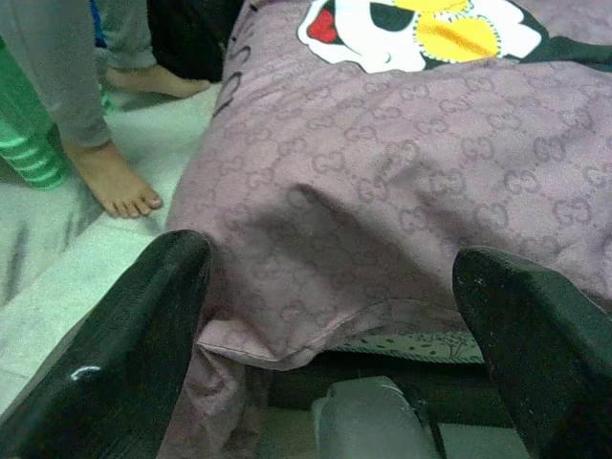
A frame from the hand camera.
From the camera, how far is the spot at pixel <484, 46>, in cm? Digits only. 28.5
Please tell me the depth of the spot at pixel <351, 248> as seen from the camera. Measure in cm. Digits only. 20.6
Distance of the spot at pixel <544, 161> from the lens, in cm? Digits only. 18.6
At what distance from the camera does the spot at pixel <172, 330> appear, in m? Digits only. 0.074
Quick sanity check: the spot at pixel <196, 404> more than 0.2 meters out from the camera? Yes.
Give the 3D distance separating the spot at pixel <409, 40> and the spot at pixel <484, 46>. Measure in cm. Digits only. 5.5
